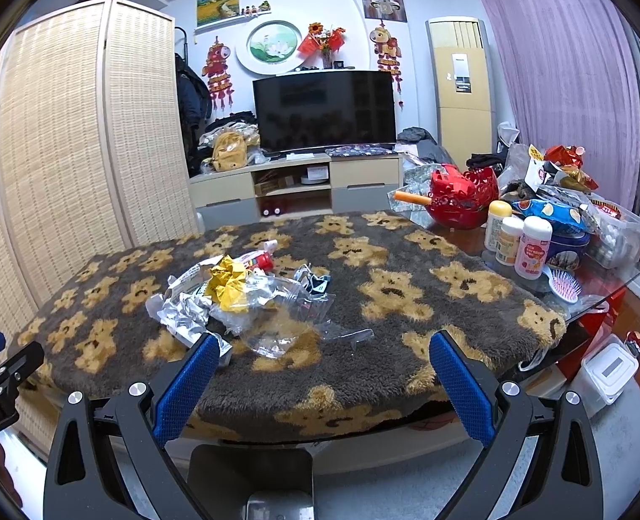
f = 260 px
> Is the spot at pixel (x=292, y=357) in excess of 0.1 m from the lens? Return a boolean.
true
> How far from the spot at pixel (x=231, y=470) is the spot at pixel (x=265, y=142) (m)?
2.00 m
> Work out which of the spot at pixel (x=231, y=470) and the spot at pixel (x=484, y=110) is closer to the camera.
the spot at pixel (x=231, y=470)
